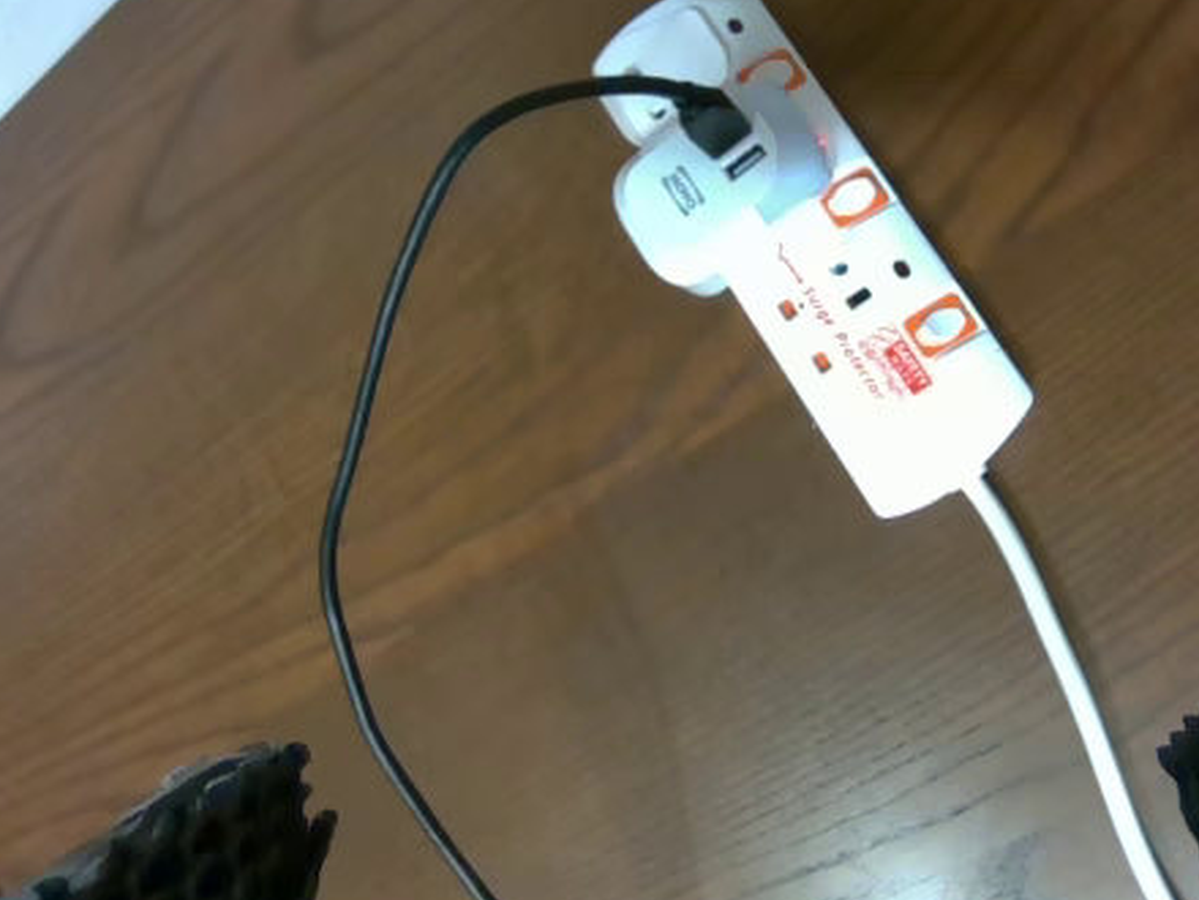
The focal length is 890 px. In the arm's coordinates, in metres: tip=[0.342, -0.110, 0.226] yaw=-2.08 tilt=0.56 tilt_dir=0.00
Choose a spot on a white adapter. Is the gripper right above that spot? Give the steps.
White adapter: pixel (769, 222)
Where the gripper would land: (906, 597)
Error right in the picture ≈ -0.037 m
Error up in the picture ≈ 0.125 m
Picture right, in the arm's axes = (cos(yaw), sin(yaw)) = (cos(-2.08), sin(-2.08)) = (-0.487, -0.873)
Picture up, in the arm's axes = (-sin(yaw), cos(yaw)) = (0.873, -0.487)
Move = error right × picture right + error up × picture up = -0.037 × (-0.487, -0.873) + 0.125 × (0.873, -0.487) = (0.127, -0.029) m
New position = tip + move = (0.342, -0.110) + (0.127, -0.029) = (0.469, -0.139) m
Length of the move = √(0.127² + (-0.029)²) = 0.130 m
Lined up (within 0.02 m)? 0.130 ≥ 0.02, so no
